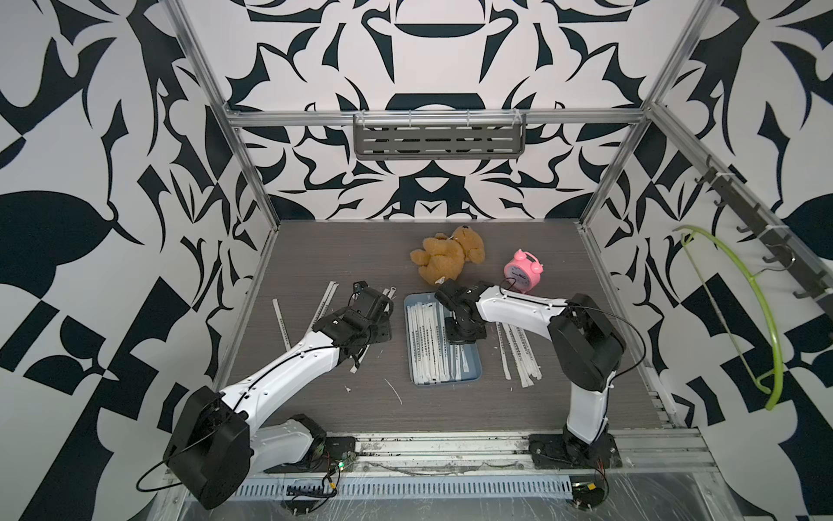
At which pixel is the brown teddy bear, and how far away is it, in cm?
(441, 259), 97.3 cm
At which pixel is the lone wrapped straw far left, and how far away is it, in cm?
(276, 305), 99.9 cm
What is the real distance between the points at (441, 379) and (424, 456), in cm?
17.7
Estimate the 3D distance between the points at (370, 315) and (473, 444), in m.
0.41
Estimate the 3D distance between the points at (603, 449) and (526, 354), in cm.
26.2
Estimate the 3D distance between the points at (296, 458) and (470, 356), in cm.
48.4
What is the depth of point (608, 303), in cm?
102.7
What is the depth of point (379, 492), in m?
0.72
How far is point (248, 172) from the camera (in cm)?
107.0
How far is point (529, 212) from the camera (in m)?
1.26
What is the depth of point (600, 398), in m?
0.56
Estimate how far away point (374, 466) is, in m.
0.74
